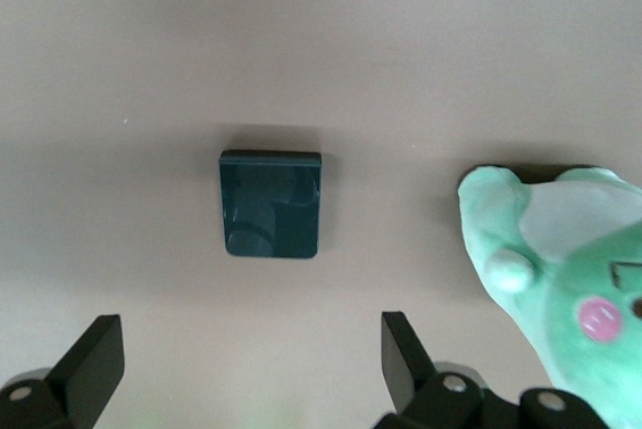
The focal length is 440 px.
Could you tell me the width of the black phone near (271, 204)? Answer: 7.1 centimetres
Which is the closer of the two, the black phone near (271, 204) or the green plush toy near (574, 283)? Answer: the green plush toy
Measure the black phone near (271, 204) to the green plush toy near (574, 283), straight line. Answer: 18.7 centimetres
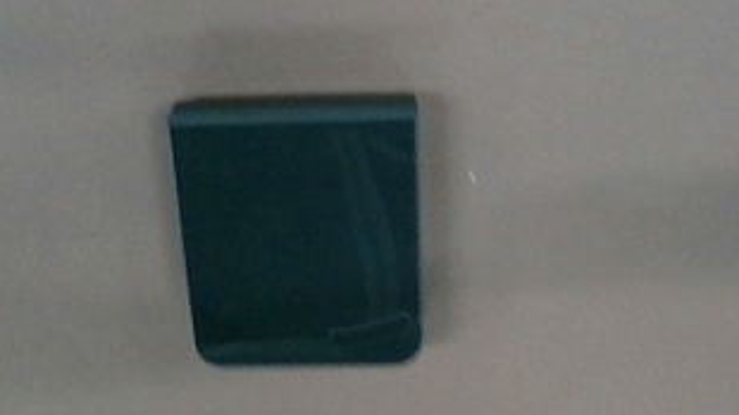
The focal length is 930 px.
Could you tell me the width of the phone near (301, 230)? Answer: 7.0 centimetres
